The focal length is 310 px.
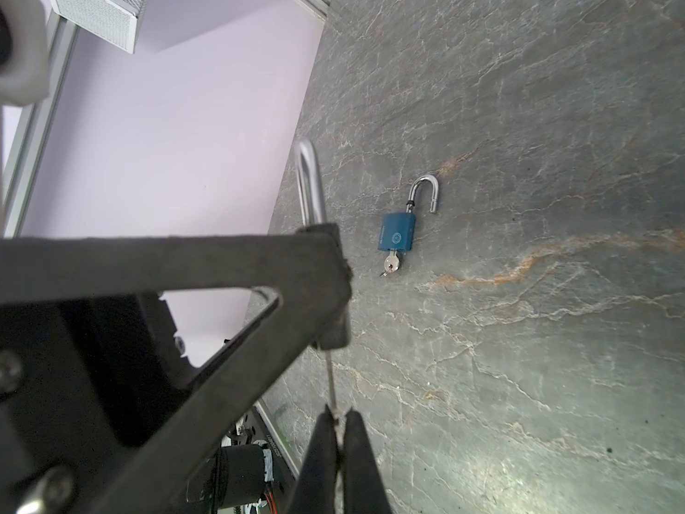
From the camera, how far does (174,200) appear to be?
58.0cm

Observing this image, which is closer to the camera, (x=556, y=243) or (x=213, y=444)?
(x=213, y=444)

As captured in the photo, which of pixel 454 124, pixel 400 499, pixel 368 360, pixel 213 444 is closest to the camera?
pixel 213 444

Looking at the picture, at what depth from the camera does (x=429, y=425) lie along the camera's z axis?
249 mm

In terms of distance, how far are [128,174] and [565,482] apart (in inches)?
26.30

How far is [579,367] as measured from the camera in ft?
0.593

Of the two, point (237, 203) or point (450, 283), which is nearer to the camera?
point (450, 283)

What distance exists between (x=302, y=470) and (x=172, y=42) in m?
0.696

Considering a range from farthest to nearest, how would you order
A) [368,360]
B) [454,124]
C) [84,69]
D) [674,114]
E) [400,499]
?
[84,69], [368,360], [454,124], [400,499], [674,114]

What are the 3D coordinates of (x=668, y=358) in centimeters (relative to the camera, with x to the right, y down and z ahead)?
(15.8, 4.6, 15.4)

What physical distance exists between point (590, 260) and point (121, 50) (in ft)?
2.290

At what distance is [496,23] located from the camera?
279 millimetres

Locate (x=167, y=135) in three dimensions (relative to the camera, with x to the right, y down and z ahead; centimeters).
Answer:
(-32.1, -20.9, 56.3)

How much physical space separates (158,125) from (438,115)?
1.642 ft

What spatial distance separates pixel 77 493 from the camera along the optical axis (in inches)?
2.21

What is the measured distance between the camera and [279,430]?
0.431 metres

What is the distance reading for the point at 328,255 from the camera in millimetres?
67

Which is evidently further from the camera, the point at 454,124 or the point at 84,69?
the point at 84,69

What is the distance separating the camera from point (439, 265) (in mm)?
273

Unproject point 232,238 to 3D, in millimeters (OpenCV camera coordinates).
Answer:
(-23, -4, 63)

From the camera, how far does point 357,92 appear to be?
0.457 m

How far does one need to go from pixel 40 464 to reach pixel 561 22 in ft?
1.118

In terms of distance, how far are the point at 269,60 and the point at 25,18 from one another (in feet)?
2.099
